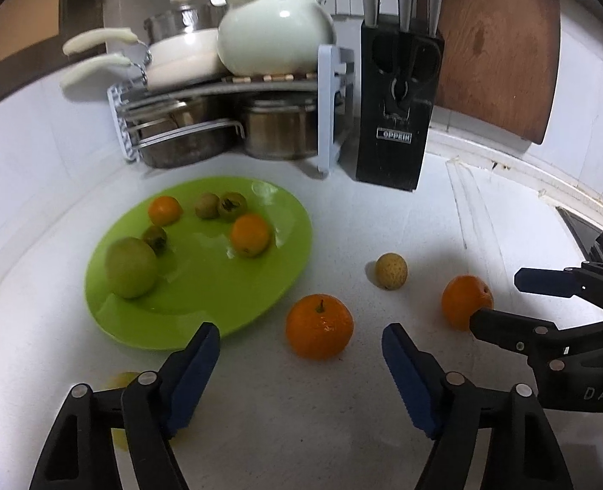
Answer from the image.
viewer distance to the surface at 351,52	11.6 in
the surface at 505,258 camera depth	8.7 in
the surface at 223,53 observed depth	9.9 in
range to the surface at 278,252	8.3 in
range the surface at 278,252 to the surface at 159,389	6.1 in
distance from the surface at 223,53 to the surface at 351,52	6.9 in
